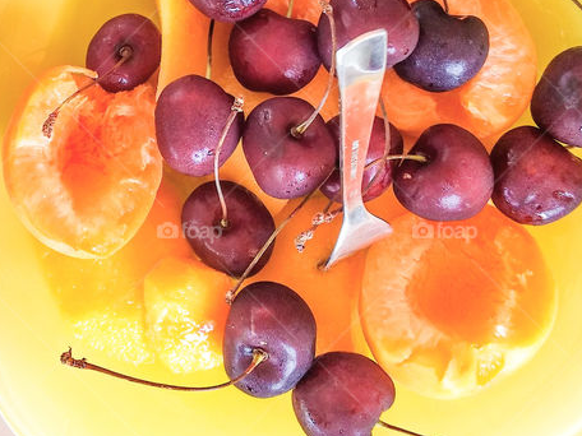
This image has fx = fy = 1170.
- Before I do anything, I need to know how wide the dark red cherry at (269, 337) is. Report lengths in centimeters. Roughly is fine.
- About 2 centimeters, judging by the image.
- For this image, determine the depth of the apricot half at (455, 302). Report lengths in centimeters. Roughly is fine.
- Looks like 31 centimeters.
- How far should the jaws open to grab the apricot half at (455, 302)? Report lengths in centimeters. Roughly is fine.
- About 4 centimeters.
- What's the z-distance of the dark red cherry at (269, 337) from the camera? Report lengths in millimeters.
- Estimated at 291 millimeters.
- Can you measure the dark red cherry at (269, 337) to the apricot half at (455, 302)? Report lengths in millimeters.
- 55 millimeters or so.
